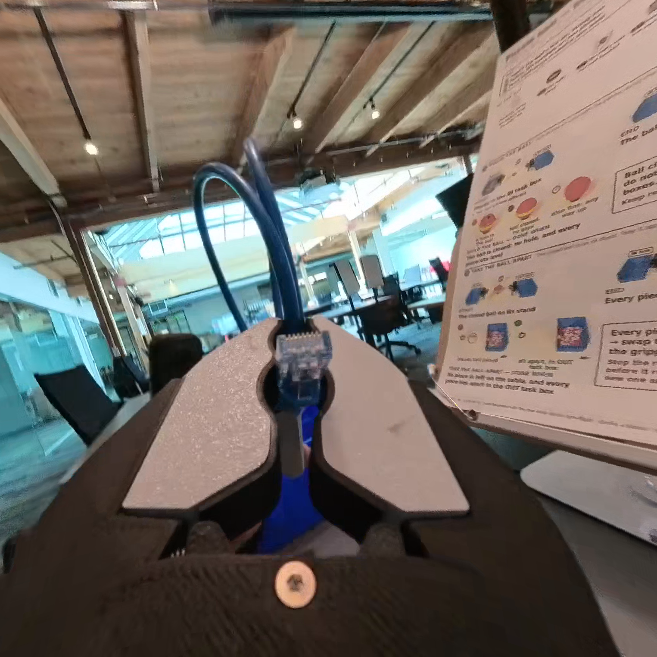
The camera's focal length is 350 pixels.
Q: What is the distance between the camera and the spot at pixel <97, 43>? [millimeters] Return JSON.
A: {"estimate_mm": 2725}
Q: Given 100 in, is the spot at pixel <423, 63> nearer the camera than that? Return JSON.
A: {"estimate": false}
